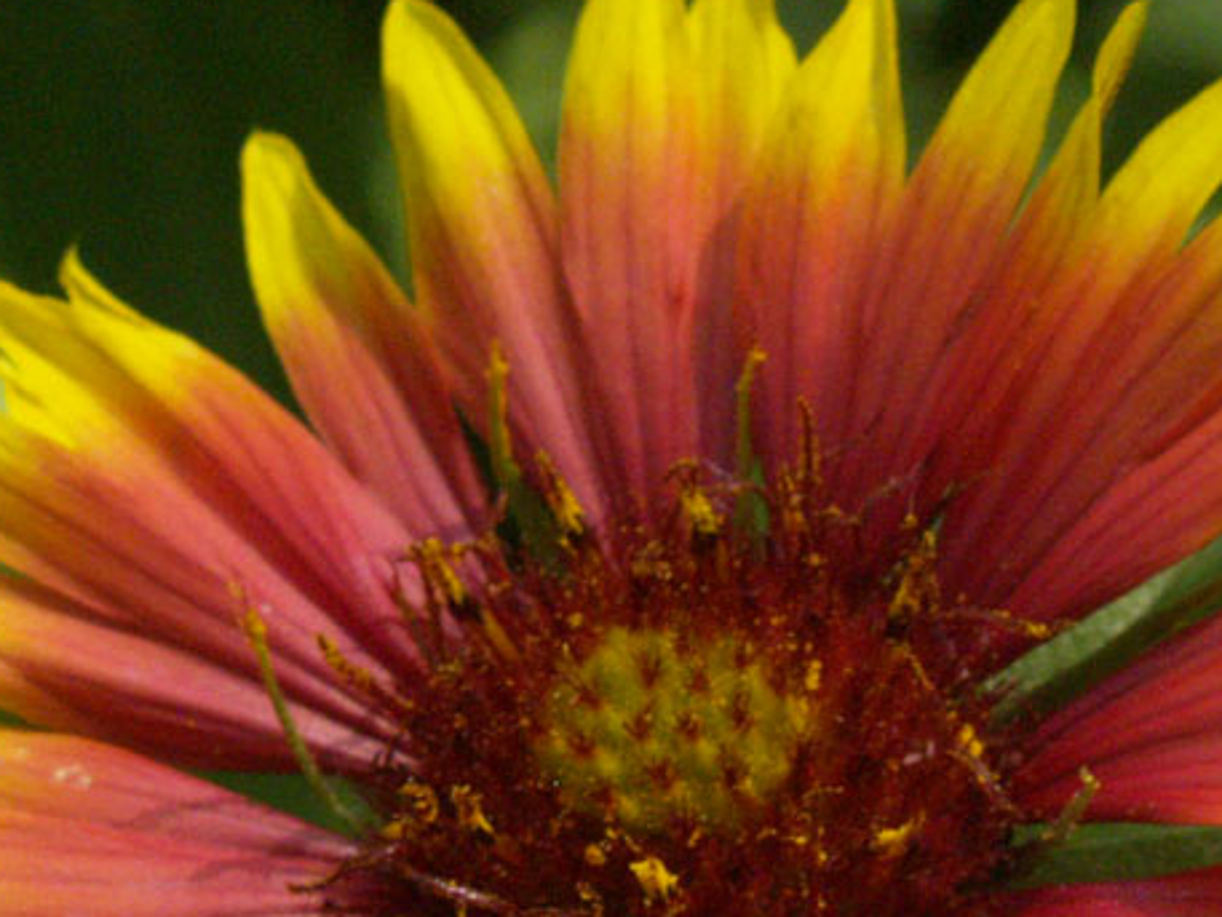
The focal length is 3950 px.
### Is the gaillardia pulchella bloom out past 14 cm from the camera?
1: Yes
2: No
2

### how far apart point column 314, row 247 and the flower center disc seen at column 688, row 784
1.9 cm.

### How far into the scene is the flower center disc seen at column 688, row 784, counting from the camera?
1: 21.9 cm
2: 10.6 cm
2

### Tell me how far into the scene the green center of flower sits, measured from the camera.
1: 21.9 cm
2: 10.7 cm
2

### Can you tell how far point column 421, row 46 is from the camera?
1: 15.3 cm
2: 21.6 cm
3: 10.9 cm
3

